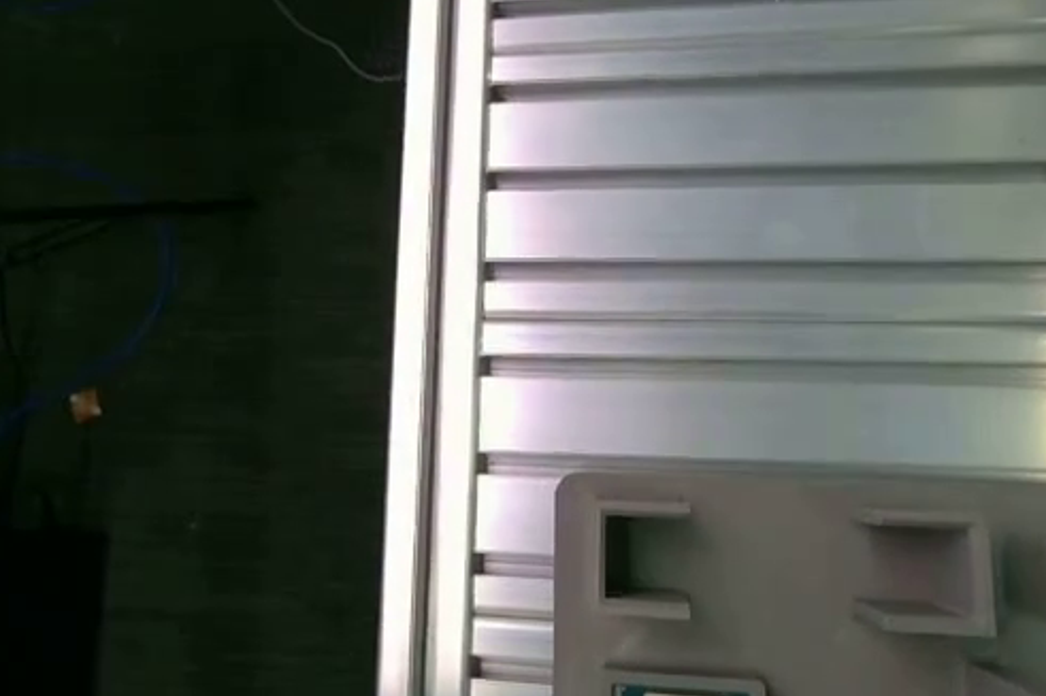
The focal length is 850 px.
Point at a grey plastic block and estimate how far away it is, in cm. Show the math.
Location: (932, 588)
Edge pixels: (925, 633), (928, 511)
Size in the image = sqrt((928 - 925)**2 + (633 - 511)**2) = 122 px
Real size ~ 4.0 cm
Depth = focal length * real size / size in the image = 850 * 4.0 / 122 = 27.9 cm
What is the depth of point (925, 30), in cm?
33.5
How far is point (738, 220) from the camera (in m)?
0.335
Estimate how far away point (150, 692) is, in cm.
117.3
